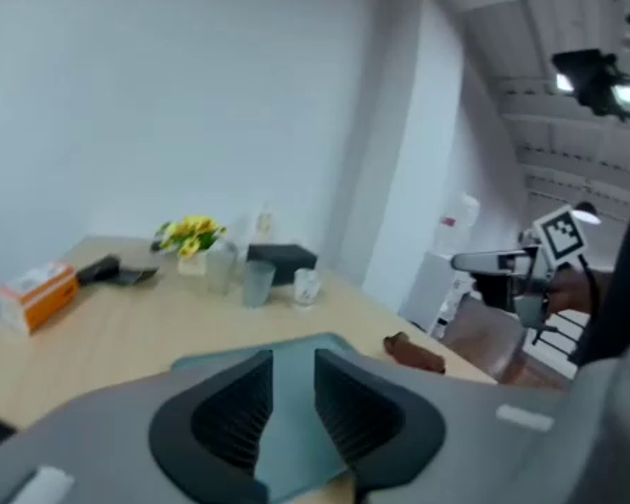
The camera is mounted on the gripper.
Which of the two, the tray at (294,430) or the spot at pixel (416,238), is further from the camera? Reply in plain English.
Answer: Between the spot at pixel (416,238) and the tray at (294,430), the one that lies farther from the camera is the spot at pixel (416,238).
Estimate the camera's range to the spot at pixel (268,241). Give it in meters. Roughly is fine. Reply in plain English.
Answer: The distance from the camera to the spot at pixel (268,241) is 0.96m.
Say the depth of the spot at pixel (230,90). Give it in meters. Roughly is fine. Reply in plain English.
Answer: Relative to the camera, the spot at pixel (230,90) sits at a depth of 0.73m.
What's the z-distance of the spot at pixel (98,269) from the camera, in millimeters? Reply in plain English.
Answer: The camera sees the spot at pixel (98,269) at a depth of 376mm.
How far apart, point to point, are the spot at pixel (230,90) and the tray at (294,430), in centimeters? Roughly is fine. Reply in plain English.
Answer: A straight line from the spot at pixel (230,90) to the tray at (294,430) would be 112cm long.
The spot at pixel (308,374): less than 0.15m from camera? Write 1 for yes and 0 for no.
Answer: 0
